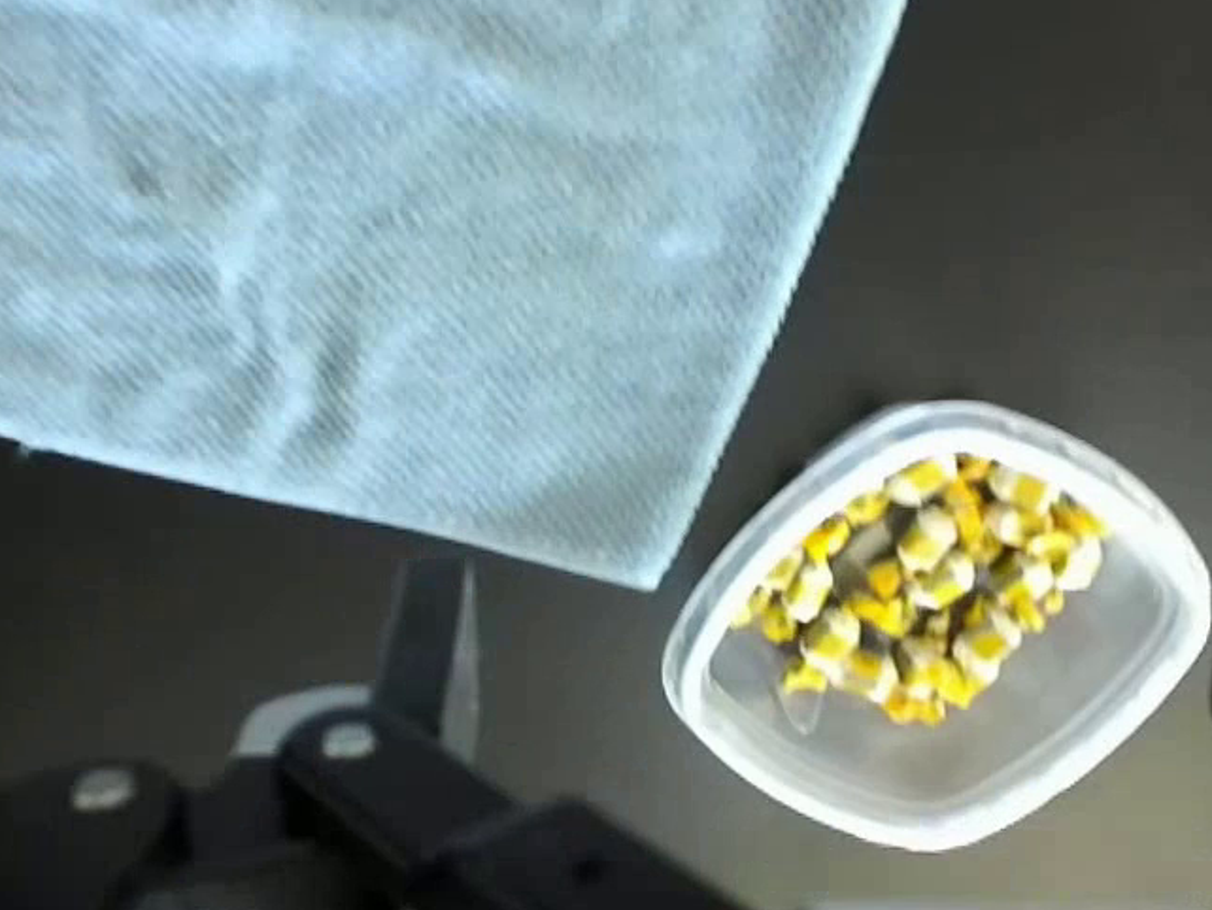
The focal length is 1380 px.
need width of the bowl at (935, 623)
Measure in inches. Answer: ~6.8 inches
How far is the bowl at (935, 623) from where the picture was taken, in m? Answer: ~0.537 metres
